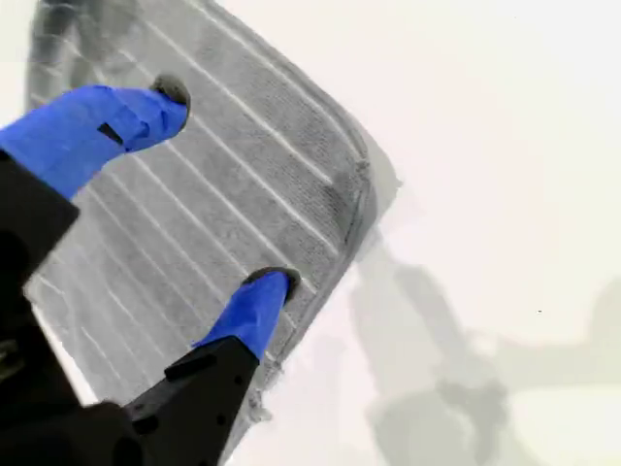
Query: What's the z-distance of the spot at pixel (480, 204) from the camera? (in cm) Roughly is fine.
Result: approx. 15 cm
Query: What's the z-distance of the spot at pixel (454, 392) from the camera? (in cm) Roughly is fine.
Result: approx. 17 cm
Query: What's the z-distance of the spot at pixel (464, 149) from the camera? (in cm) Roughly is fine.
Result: approx. 15 cm
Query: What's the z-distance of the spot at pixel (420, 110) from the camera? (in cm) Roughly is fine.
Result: approx. 16 cm
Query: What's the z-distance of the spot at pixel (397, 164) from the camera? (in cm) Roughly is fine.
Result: approx. 16 cm
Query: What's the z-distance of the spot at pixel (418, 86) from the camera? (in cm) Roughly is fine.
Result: approx. 15 cm
